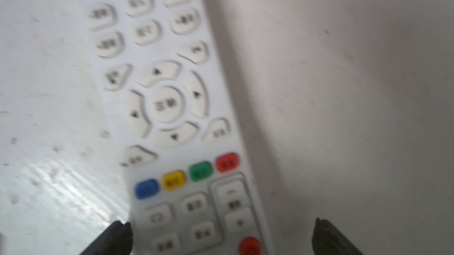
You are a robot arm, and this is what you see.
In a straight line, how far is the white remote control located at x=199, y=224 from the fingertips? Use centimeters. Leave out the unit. 1.4
